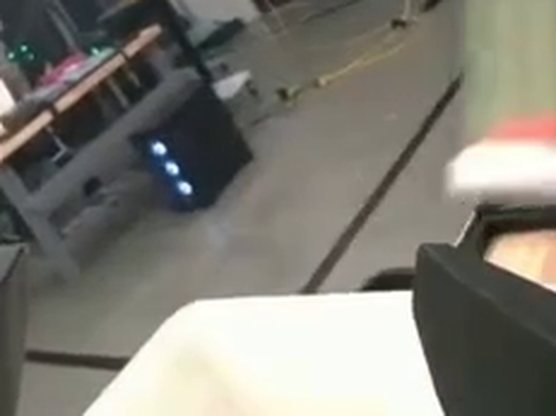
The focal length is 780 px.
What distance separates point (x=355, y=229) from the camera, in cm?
302.6 cm
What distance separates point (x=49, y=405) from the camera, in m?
3.109 m
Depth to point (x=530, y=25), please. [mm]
168 mm
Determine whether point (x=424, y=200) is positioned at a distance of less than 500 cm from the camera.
Yes
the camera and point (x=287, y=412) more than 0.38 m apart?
Yes
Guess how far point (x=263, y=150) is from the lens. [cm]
423.7 cm
